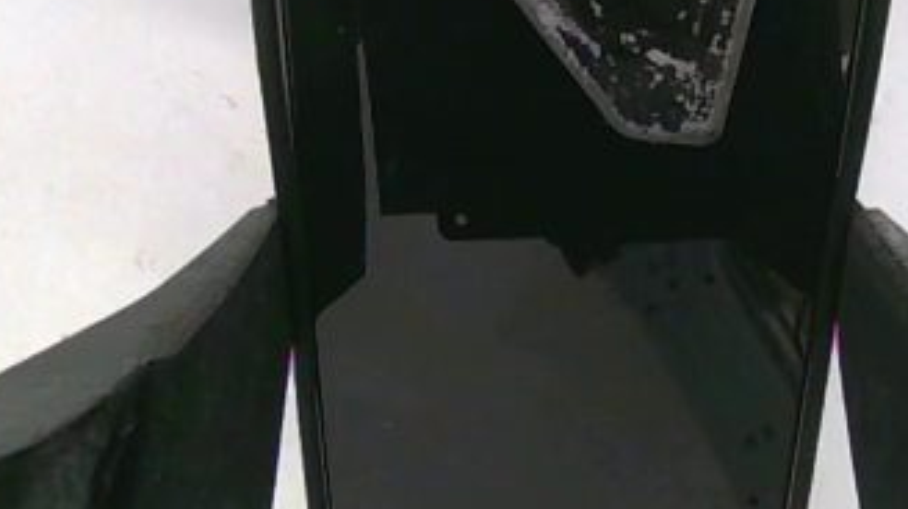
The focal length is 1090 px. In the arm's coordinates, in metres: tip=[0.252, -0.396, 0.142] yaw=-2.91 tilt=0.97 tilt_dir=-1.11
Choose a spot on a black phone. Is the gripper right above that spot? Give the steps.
Black phone: pixel (566, 322)
Where the gripper would land: (577, 225)
Offset right in the image ≈ 0.000 m
Offset up in the image ≈ -0.012 m
Image right, in the arm's axes = (cos(yaw), sin(yaw)) = (cos(-2.91), sin(-2.91)) = (-0.973, -0.230)
Image up, in the arm's axes = (-sin(yaw), cos(yaw)) = (0.230, -0.973)
Move = offset right · image right + offset up · image up = 0.000 · (-0.973, -0.230) + (-0.012) · (0.230, -0.973) = (-0.003, 0.012) m
Goal = tip + move = (0.252, -0.396) + (-0.003, 0.012) = (0.249, -0.384) m
Distance to move = √((-0.003)² + 0.012²) = 0.012 m
Lined up (within 0.02 m)? 0.012 < 0.02, so yes
